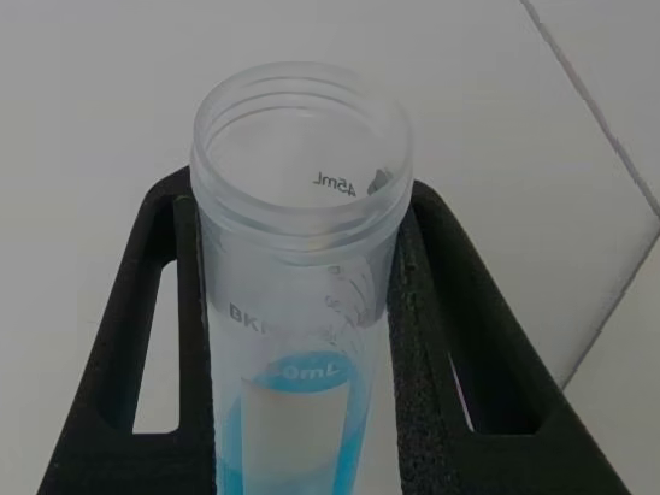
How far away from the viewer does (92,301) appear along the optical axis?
0.31 meters

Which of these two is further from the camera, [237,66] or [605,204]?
[605,204]

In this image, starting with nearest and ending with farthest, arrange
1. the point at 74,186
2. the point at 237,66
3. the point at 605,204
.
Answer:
the point at 74,186, the point at 237,66, the point at 605,204

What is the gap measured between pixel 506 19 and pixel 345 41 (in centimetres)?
10.5

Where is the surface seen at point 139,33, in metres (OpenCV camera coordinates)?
(-0.078, -0.087, 0.306)

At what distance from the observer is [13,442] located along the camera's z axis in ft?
0.97

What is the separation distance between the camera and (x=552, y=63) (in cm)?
44.5

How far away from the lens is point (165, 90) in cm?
31.6

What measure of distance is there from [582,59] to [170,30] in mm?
252

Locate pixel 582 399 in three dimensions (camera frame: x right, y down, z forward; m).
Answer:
(0.147, 0.090, 0.489)

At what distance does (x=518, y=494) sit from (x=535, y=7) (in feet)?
1.31

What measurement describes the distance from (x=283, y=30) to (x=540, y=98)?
16.8cm

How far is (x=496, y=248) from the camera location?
1.441 feet

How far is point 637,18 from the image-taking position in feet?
1.57

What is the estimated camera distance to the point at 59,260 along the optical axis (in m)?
0.30

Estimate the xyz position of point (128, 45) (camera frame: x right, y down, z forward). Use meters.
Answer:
(-0.082, -0.082, 0.304)

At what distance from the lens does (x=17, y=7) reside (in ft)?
0.91

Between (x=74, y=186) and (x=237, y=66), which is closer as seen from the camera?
(x=74, y=186)

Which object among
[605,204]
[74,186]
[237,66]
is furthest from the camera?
[605,204]

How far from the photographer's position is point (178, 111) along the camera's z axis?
12.61 inches

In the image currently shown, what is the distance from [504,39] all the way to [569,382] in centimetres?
21.6
